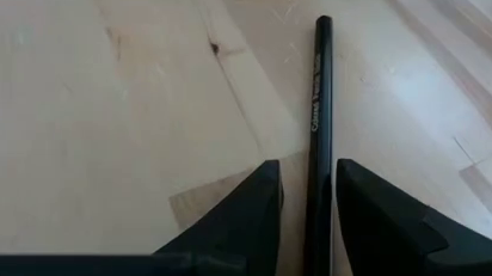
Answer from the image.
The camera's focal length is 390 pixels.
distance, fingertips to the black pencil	2.7 centimeters
